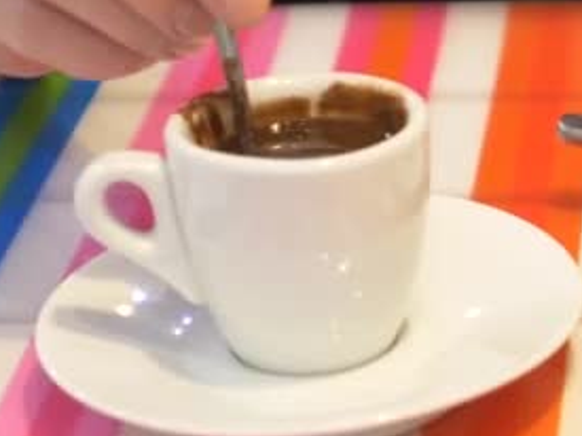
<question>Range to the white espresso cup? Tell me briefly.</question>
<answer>Close to 73.0 cm.</answer>
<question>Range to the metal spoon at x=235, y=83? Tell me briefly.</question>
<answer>Close to 76.5 cm.</answer>
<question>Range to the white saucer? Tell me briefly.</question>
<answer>Close to 73.5 cm.</answer>
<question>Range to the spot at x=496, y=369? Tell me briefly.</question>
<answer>Close to 73.4 cm.</answer>
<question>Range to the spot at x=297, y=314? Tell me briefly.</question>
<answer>Close to 74.1 cm.</answer>
